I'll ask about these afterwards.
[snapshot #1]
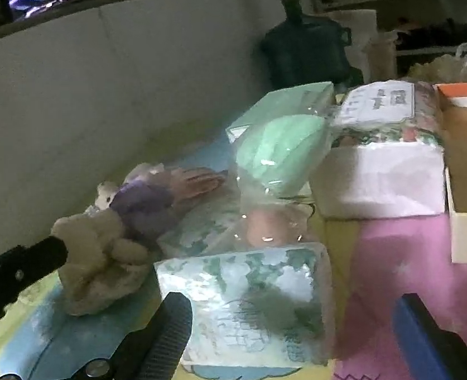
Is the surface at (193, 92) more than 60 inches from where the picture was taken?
no
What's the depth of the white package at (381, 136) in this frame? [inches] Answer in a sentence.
I'd say 7.1 inches.
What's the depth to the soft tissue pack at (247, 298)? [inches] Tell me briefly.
Maybe 5.3 inches.
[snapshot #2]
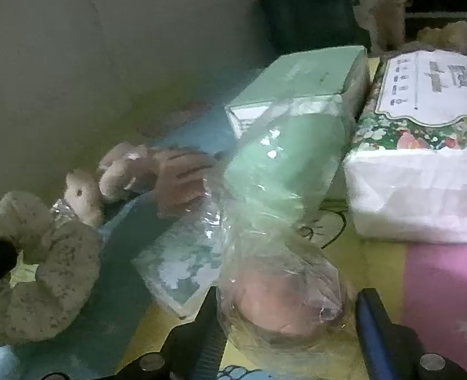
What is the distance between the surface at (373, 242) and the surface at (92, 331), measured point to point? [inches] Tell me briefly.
roughly 6.4 inches
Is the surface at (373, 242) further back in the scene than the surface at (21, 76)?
no
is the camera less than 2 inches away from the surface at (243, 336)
no
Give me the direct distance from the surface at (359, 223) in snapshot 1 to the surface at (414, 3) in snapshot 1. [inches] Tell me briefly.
Just about 81.4 inches.
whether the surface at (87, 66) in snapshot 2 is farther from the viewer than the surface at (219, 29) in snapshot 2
no
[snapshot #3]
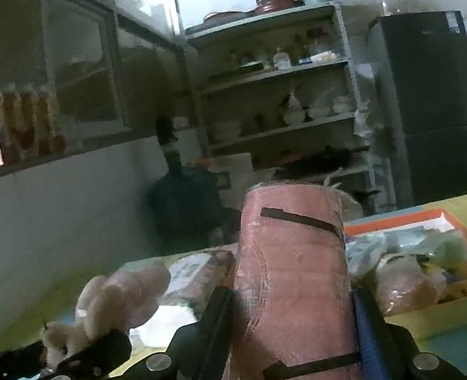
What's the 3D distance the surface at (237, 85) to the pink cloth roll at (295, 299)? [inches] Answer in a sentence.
I get 83.5 inches.
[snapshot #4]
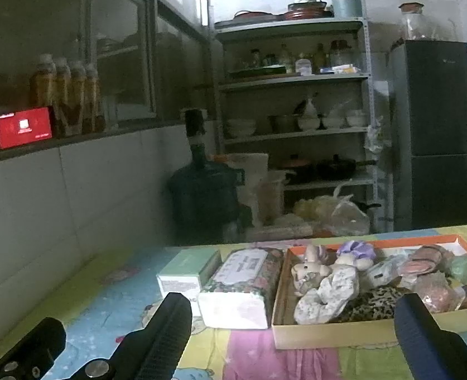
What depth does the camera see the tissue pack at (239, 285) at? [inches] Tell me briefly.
Maybe 16.1 inches.
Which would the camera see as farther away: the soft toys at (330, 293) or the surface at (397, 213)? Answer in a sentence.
The surface at (397, 213) is deeper.
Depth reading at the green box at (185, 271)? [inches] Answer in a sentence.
That's 17.6 inches.
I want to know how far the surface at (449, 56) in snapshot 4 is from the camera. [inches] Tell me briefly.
Estimated at 64.8 inches.
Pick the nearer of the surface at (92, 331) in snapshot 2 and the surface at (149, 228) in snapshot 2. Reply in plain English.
The surface at (92, 331) in snapshot 2, by the look of it.
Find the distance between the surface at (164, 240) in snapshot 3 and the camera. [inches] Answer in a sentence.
The surface at (164, 240) in snapshot 3 sits about 49.4 inches away.
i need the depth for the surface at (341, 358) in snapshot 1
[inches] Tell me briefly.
5.3 inches from the camera.
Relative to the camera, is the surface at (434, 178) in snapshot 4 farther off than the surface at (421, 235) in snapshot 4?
yes
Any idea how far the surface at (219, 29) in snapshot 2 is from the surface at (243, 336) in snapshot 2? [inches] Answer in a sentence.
It comes to 29.7 inches.
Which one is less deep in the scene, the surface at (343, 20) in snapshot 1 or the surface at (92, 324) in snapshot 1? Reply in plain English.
The surface at (92, 324) in snapshot 1, by the look of it.
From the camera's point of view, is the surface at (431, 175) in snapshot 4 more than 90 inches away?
no
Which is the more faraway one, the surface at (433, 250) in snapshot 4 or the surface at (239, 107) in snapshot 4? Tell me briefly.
The surface at (239, 107) in snapshot 4, I'd say.
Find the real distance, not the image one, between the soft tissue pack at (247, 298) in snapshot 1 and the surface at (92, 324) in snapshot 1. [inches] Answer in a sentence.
The distance is about 5.6 inches.
